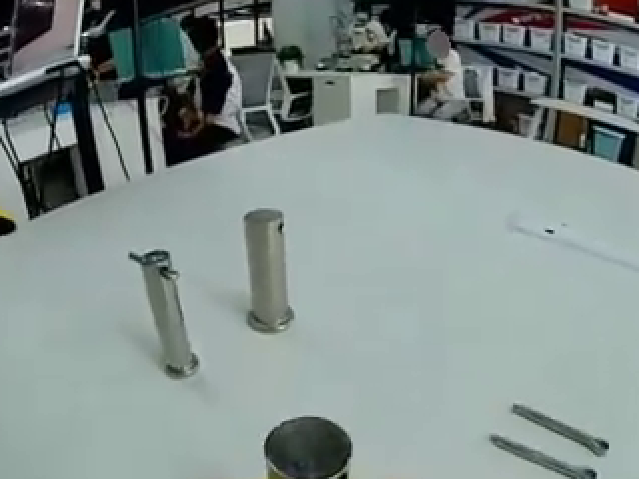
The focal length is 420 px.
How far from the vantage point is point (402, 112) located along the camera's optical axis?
3849 millimetres

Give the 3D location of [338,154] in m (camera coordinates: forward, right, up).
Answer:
(0.609, 0.029, 0.124)

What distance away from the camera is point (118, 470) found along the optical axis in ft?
0.446

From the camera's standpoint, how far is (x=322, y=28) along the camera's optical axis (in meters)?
5.345

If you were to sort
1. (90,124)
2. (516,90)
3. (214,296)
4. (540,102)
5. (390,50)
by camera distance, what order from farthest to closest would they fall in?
(516,90) > (390,50) > (540,102) > (90,124) > (214,296)

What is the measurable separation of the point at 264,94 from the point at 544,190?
7.655ft

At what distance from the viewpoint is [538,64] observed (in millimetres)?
4288

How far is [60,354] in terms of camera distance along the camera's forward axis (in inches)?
7.85

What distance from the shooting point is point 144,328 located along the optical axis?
0.224 metres

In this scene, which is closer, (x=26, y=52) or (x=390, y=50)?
(x=26, y=52)

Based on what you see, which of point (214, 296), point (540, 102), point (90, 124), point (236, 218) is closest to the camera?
point (214, 296)

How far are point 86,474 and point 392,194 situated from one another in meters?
0.379

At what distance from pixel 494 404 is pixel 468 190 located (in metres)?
0.335

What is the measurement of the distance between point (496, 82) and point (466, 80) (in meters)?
0.669

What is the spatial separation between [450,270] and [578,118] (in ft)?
15.738

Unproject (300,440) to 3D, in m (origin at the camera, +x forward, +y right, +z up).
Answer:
(0.090, -0.004, -0.046)

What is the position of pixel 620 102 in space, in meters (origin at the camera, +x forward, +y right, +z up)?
(3.695, 3.385, 1.665)

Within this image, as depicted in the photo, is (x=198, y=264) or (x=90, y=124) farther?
(x=90, y=124)

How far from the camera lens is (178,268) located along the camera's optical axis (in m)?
0.292

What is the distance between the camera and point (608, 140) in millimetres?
3626

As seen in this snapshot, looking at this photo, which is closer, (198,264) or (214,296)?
(214,296)

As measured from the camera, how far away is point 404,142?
27.42 inches
